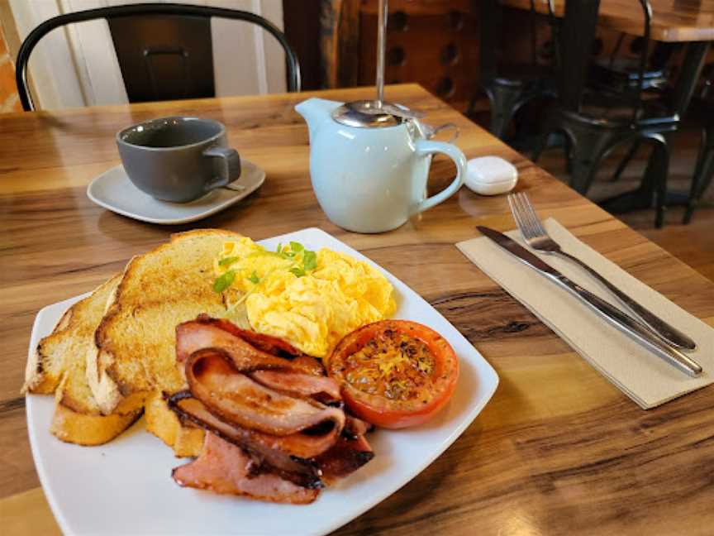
<question>Distance from camera: which is greater, the silver knife at 598,306 or the white plate at 168,212? Use a full sentence.</question>
<answer>Of the silver knife at 598,306 and the white plate at 168,212, the more distant from the viewpoint is the white plate.</answer>
<question>For the light blue teapot at 373,163 and the buttered toast at 153,318, which is farther from the camera? Use a full sentence.</question>
<answer>Comparing the light blue teapot at 373,163 with the buttered toast at 153,318, the object at greater depth is the light blue teapot.</answer>
<question>What depth does the camera see the silver fork at 553,247 at? Give it in cm. Use a full sentence.</question>
<answer>The estimated depth of the silver fork at 553,247 from the camera is 54.0 centimetres.</answer>
<question>Depth estimate for the scrambled egg at 302,292, please. Give it in cm. Use a full sentence.</question>
<answer>The distance from the camera to the scrambled egg at 302,292 comes out to 42.0 centimetres.</answer>
<question>Find the depth of the point at 296,212. Give it in cm. Use a full sentence.</question>
<answer>The photo places the point at 296,212 at a depth of 60.0 centimetres.</answer>
<question>Measure how far the light blue teapot at 373,163 and the white plate at 168,212 are from each other. Give it in cm. Use a full sentence.</question>
<answer>Taking depth into account, the light blue teapot at 373,163 and the white plate at 168,212 are 17.6 centimetres apart.</answer>
<question>Which object has the greater depth, the point at 111,358 or the point at 506,262? Use a full sentence.</question>
<answer>In terms of distance to the camera, between the point at 111,358 and the point at 506,262 the larger belongs to the point at 506,262.</answer>
<question>Estimate how far the silver fork at 553,247 lies from the scrambled egg at 302,292 in the physical scene. Give it in cm. Use a full sentence.</question>
<answer>The distance separating the scrambled egg at 302,292 and the silver fork at 553,247 is roughly 22.2 centimetres.</answer>
